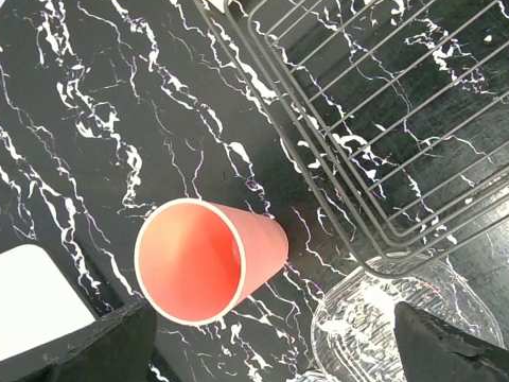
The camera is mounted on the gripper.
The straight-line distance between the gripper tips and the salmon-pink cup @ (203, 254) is 23.0 centimetres.
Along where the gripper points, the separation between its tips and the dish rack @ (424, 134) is 21.3 centimetres.
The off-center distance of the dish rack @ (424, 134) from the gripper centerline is 11.9 centimetres right.
